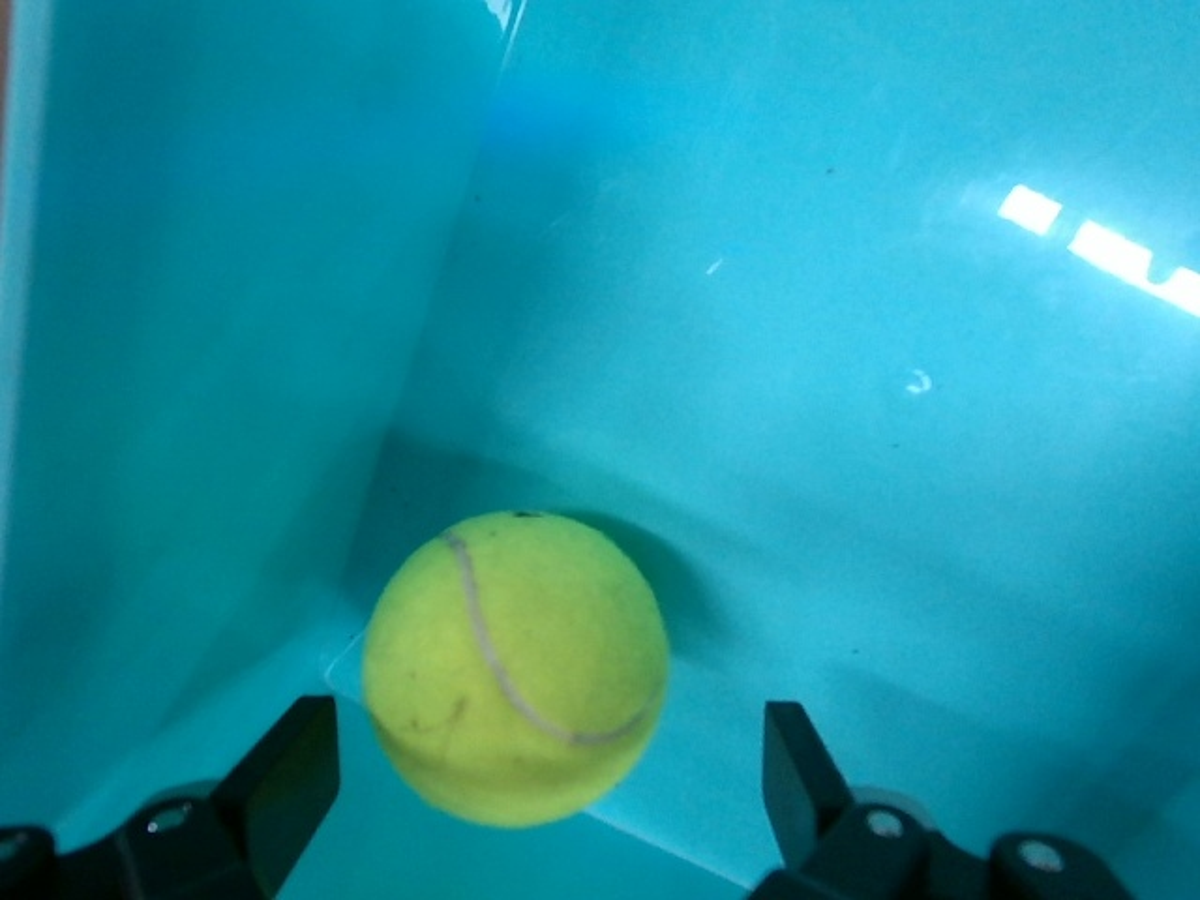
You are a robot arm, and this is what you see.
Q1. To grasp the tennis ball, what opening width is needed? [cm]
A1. 6.4

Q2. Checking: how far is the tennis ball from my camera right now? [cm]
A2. 14.0

